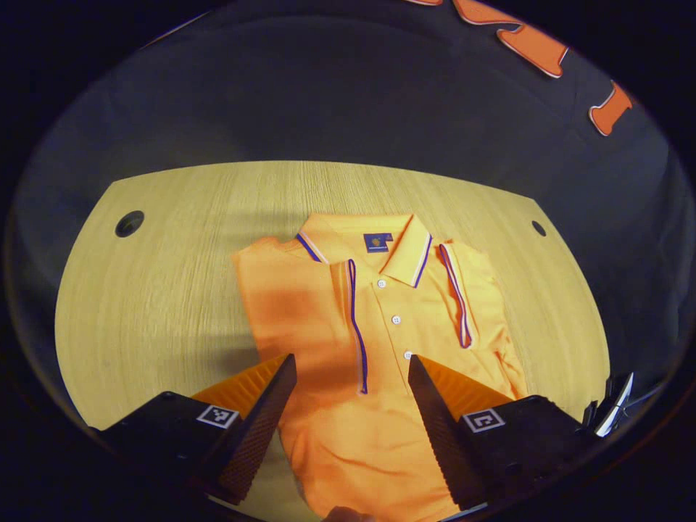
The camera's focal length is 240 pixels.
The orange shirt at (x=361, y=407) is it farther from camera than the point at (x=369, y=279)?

no

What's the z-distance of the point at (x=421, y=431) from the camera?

15.9 centimetres

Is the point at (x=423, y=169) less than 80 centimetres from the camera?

yes

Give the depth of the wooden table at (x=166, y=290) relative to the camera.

20.1 centimetres

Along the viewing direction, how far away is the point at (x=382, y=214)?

33.2 centimetres

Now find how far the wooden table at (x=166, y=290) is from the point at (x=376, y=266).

24.9 centimetres

